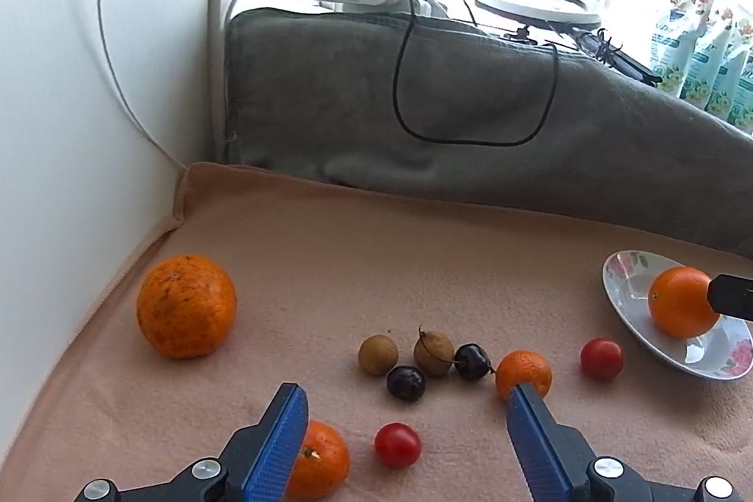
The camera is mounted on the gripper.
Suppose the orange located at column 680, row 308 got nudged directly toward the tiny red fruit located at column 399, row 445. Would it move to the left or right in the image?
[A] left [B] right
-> [A] left
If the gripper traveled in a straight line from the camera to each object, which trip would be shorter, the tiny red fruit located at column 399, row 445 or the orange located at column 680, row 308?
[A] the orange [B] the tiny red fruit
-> [B] the tiny red fruit
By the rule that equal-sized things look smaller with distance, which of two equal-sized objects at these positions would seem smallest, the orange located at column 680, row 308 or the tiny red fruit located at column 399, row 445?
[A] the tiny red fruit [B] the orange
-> [B] the orange
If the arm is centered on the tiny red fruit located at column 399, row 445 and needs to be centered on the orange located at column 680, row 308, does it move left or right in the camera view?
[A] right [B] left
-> [A] right
